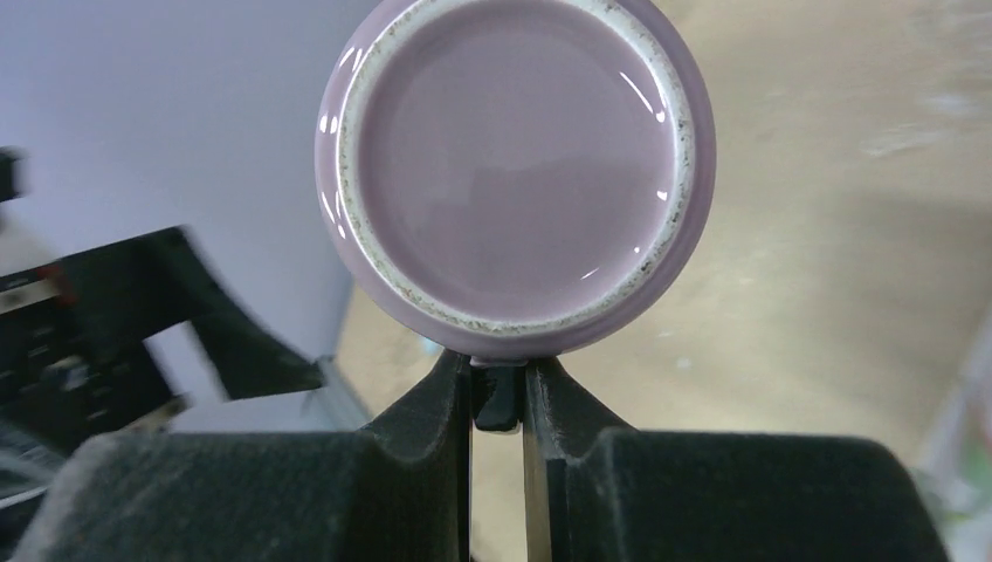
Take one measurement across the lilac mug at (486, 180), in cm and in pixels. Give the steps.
Physical size ≈ 8.0 cm
Opposite edges: (317, 180), (713, 180)
Apparent size = 713 - 317 = 396 px
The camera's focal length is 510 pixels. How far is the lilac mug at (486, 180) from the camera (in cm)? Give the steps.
Depth = focal length · physical size / apparent size = 510 · 8.0 / 396 = 10.3 cm
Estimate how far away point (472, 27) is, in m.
0.099
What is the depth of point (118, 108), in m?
0.507
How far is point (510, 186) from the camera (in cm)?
10.4
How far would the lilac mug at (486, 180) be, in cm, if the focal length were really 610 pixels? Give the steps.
Depth = focal length · physical size / apparent size = 610 · 8.0 / 396 = 12.3 cm
